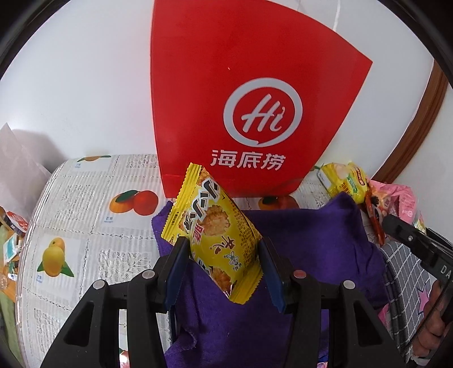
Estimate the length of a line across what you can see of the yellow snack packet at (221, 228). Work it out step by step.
Real size ~ 4.2 cm
Edge pixels: (193, 259), (239, 209)
Apparent size = sqrt((239 - 193)**2 + (259 - 209)**2) = 68 px
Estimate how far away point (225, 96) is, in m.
0.139
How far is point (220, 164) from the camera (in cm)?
21.4
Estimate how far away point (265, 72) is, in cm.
12.1
